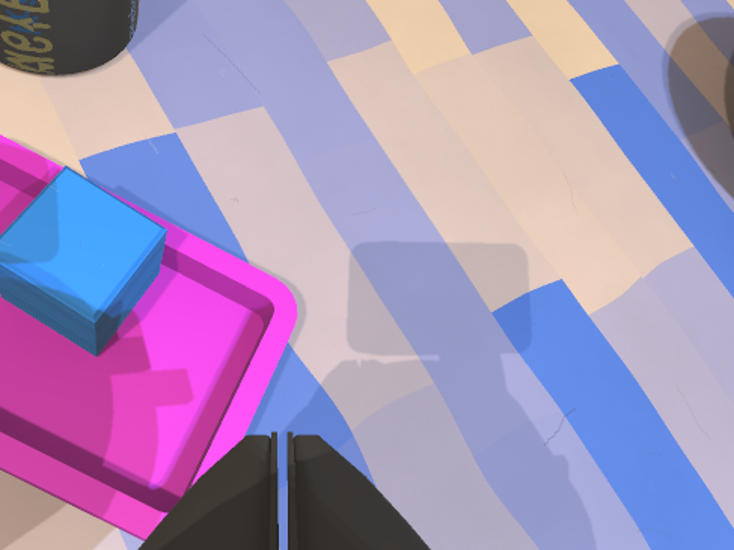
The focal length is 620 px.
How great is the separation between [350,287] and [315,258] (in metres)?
0.016

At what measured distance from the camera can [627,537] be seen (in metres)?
0.223

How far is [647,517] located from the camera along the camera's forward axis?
0.753ft

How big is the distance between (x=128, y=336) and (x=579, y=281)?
0.178m

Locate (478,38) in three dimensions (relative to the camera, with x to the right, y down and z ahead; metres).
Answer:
(0.050, -0.110, 0.302)

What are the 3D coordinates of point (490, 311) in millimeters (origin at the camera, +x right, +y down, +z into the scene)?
(45, 14, 241)

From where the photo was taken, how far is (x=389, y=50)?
0.278 meters

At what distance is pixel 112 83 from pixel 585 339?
0.669ft

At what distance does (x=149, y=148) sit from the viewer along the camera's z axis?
21.4cm

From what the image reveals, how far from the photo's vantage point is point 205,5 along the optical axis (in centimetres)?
25.0

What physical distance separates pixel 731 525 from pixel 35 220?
0.839 feet

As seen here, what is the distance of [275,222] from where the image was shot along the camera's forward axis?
22.1 centimetres

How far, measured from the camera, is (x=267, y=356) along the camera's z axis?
18.1 cm

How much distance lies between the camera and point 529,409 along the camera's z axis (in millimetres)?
230
